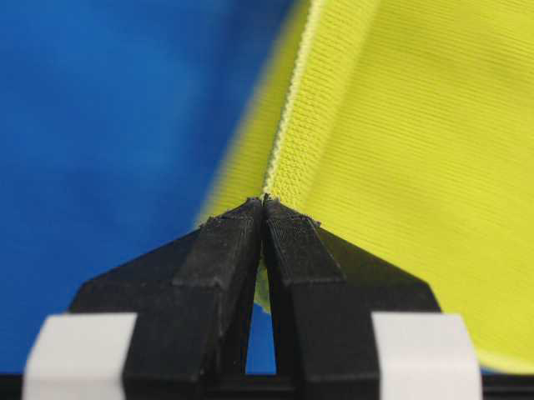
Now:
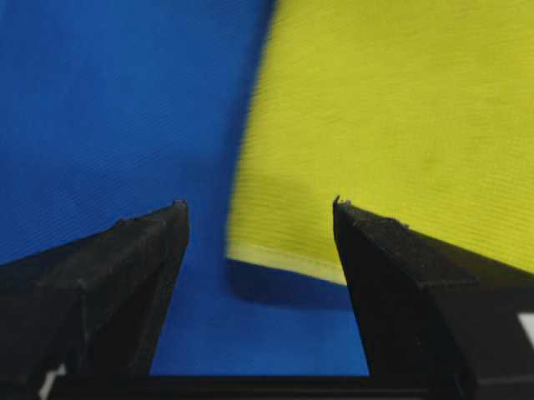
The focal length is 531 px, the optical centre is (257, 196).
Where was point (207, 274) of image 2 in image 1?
hidden
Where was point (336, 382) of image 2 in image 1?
on the gripper
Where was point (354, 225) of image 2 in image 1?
on the gripper
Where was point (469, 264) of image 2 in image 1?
on the gripper
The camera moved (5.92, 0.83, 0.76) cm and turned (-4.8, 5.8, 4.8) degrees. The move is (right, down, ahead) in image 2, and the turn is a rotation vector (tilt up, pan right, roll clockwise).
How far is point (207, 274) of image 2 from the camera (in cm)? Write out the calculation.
Match in image 1: hidden, so can't triangulate
Depth by eye ≈ 16.8 cm
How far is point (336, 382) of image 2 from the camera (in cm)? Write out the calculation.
Match in image 1: it moves with the camera, so can't triangulate
Depth by eye ≈ 7.2 cm
